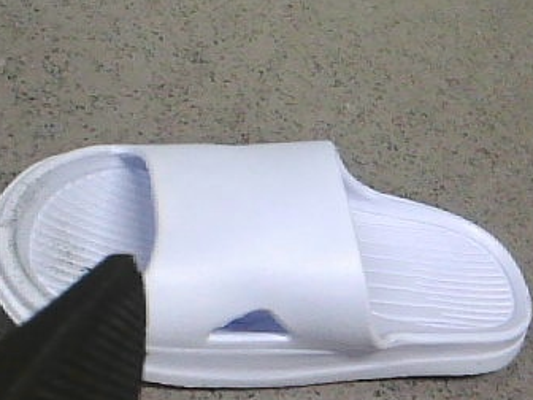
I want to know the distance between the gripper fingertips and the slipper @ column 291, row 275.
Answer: ~169 mm
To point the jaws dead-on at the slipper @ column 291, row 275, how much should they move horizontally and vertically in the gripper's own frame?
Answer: left: 28 mm, then down: 87 mm
